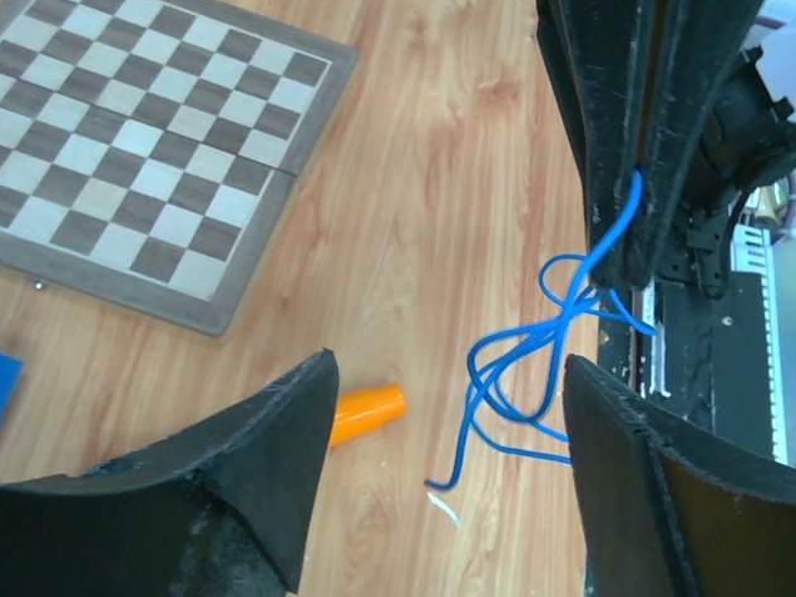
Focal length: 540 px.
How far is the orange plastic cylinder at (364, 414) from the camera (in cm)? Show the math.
True span ~ 3.0 cm
Edges: (356, 392), (370, 430)
Apparent span = sqrt((370 - 356)**2 + (430 - 392)**2) = 40 px
Distance from the camera = focal length * true span / apparent span = 540 * 3.0 / 40 = 40.5 cm
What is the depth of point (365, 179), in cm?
47.8
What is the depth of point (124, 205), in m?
0.412
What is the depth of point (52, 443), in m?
0.374
